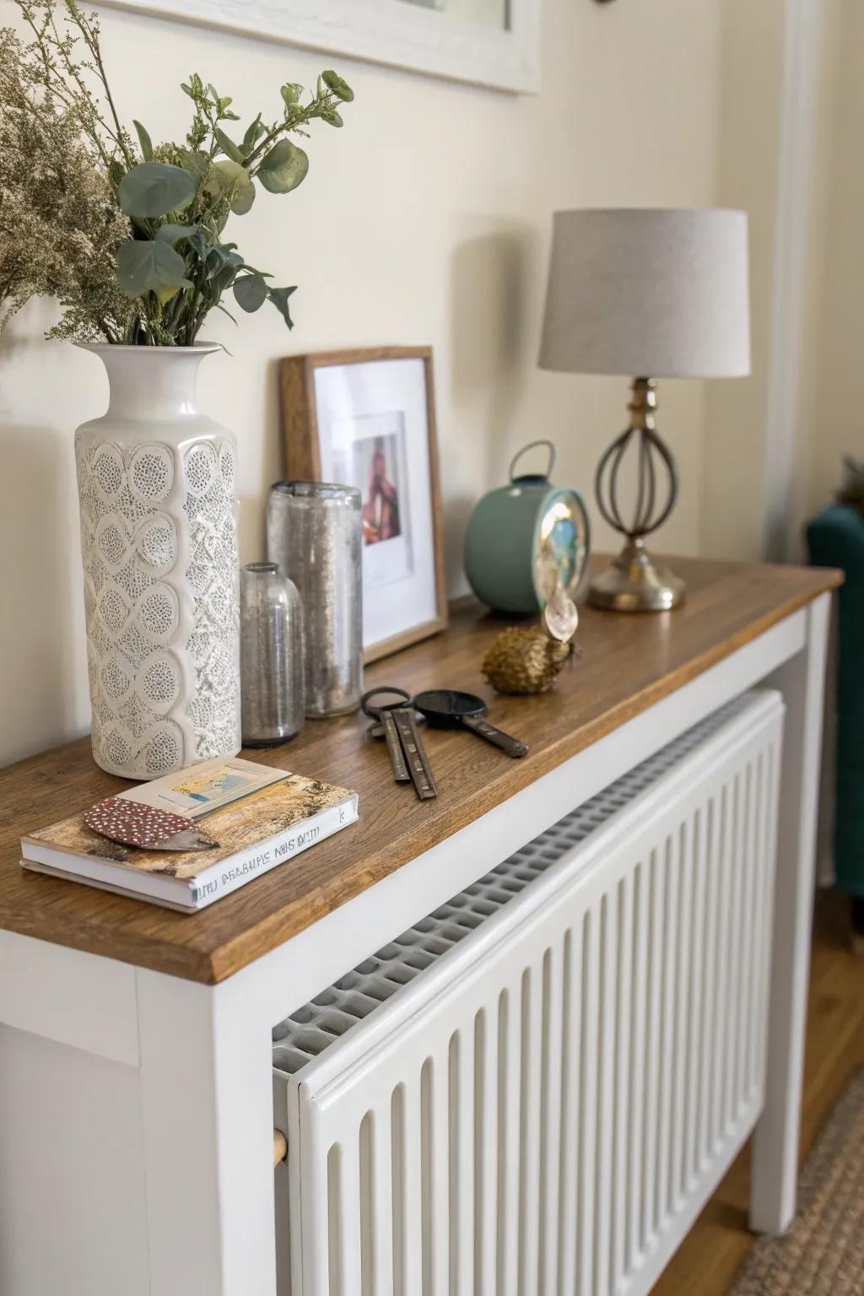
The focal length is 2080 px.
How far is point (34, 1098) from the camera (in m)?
1.533
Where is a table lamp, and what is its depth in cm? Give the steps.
Position in the image: (645, 340)
Edge pixels: (629, 608), (653, 212)
Span in the image = sqrt((653 - 629)^2 + (608 - 212)^2) = 397 px
Real span: about 41.3 cm
Distance = focal length * real span / span in the image = 2080 * 41.3 / 397 = 216.4 cm
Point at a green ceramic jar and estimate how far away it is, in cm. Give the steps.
Position in the image: (527, 541)
Edge pixels: (505, 611), (553, 446)
Span in the image = sqrt((553 - 505)^2 + (611 - 446)^2) = 172 px
Real span: about 17.6 cm
Distance = focal length * real span / span in the image = 2080 * 17.6 / 172 = 212.8 cm
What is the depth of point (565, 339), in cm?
219.1
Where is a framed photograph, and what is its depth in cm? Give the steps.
Position in the image: (386, 471)
Edge pixels: (345, 352), (418, 639)
Span in the image = sqrt((418 - 345)^2 + (639 - 352)^2) = 296 px
Real span: about 28.9 cm
Distance = focal length * real span / span in the image = 2080 * 28.9 / 296 = 203.1 cm
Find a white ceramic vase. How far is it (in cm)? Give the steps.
Position in the image: (161, 565)
Edge pixels: (149, 348), (169, 771)
Span in the image = sqrt((169 - 149)^2 + (771 - 348)^2) = 423 px
Real span: about 32.6 cm
Distance = focal length * real span / span in the image = 2080 * 32.6 / 423 = 160.3 cm
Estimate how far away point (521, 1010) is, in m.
1.825
